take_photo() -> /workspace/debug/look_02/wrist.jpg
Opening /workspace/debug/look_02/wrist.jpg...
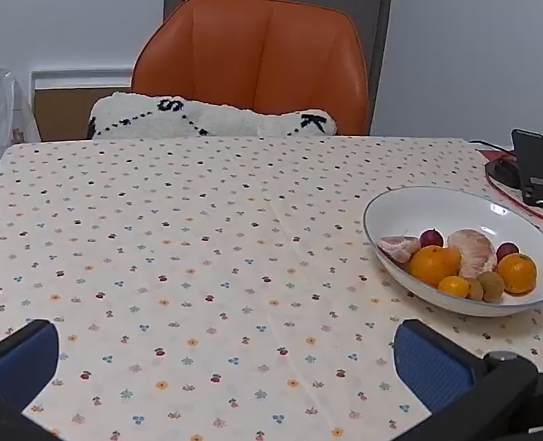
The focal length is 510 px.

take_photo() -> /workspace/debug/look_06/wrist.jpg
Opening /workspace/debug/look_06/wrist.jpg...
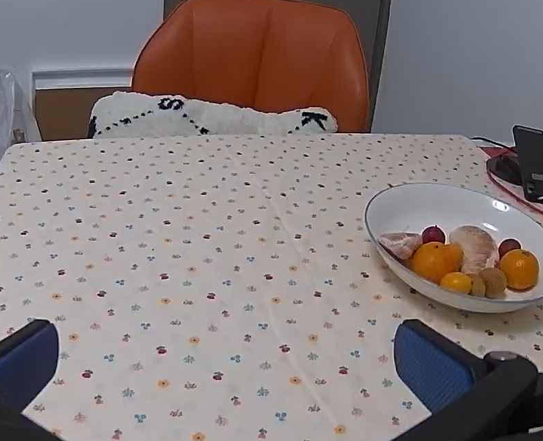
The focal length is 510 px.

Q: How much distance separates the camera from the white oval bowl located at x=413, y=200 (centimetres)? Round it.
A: 53
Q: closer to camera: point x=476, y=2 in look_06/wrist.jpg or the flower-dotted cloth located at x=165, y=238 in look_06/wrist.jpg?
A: flower-dotted cloth located at x=165, y=238 in look_06/wrist.jpg
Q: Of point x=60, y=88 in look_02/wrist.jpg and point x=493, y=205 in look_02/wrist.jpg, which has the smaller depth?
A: point x=493, y=205 in look_02/wrist.jpg
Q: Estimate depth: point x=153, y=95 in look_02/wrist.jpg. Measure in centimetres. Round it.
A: 99
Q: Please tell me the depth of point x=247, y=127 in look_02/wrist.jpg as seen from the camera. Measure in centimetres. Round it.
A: 95
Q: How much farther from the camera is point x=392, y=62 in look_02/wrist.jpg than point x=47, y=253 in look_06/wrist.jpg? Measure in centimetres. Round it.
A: 150
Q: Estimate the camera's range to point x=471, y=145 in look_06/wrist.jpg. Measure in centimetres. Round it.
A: 79
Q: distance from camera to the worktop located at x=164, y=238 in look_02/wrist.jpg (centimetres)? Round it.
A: 48
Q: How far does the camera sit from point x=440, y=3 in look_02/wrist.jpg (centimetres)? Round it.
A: 158
